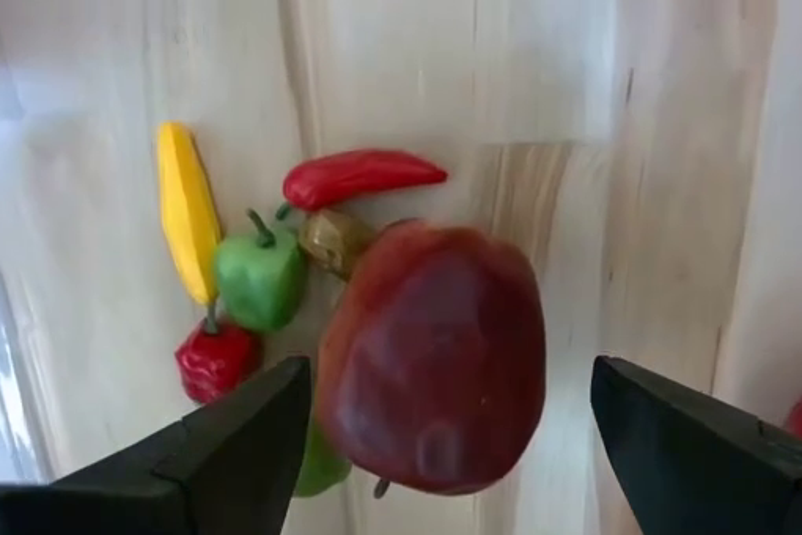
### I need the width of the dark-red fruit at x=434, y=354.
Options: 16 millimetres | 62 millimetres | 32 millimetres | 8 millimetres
62 millimetres

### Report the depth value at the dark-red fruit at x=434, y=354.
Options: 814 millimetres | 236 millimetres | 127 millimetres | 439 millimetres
127 millimetres

